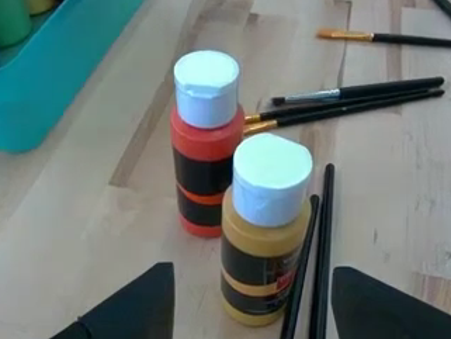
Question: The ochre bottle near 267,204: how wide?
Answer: 3.2 cm

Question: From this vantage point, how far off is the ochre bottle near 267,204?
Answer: 15.8 cm

